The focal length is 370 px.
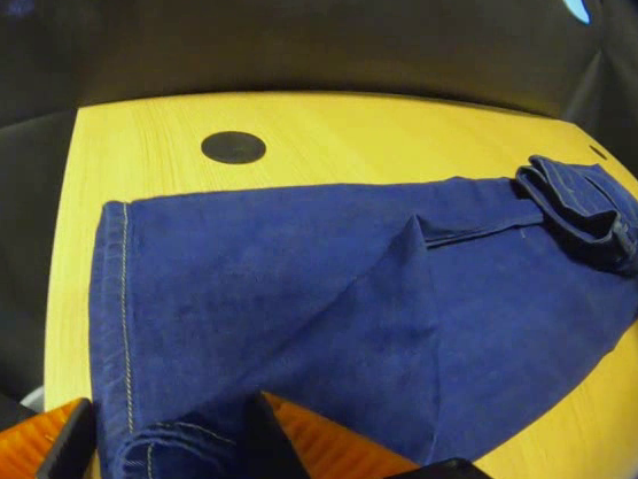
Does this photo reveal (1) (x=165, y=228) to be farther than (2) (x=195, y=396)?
Yes

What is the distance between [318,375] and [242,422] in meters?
0.039

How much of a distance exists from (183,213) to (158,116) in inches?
6.79

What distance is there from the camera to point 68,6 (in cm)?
19.4

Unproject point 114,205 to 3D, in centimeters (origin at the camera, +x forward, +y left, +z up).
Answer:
(19.4, 12.1, 2.5)

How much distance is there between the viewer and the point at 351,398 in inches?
5.64

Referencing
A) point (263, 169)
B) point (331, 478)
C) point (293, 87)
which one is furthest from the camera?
point (293, 87)

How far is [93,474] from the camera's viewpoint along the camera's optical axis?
9.3 centimetres

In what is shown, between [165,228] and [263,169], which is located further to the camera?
[263,169]

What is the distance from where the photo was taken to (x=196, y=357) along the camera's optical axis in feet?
0.461

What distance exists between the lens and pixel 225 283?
0.571 feet

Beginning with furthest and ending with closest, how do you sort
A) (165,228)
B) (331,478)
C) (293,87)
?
(293,87) > (165,228) > (331,478)

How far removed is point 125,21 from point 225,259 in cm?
26.0

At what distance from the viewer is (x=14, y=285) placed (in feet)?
1.196

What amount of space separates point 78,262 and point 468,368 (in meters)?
0.223

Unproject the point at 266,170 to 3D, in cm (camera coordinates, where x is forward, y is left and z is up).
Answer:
(27.6, 3.8, 6.0)

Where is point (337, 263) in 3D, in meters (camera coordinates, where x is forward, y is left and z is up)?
(0.200, -0.011, -0.014)

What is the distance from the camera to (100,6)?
21.2cm

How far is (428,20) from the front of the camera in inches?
14.75

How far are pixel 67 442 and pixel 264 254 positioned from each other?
13.9 cm

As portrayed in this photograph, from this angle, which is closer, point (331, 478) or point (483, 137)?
point (331, 478)

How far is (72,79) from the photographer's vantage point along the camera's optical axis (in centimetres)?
25.3

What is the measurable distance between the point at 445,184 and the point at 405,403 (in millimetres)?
211
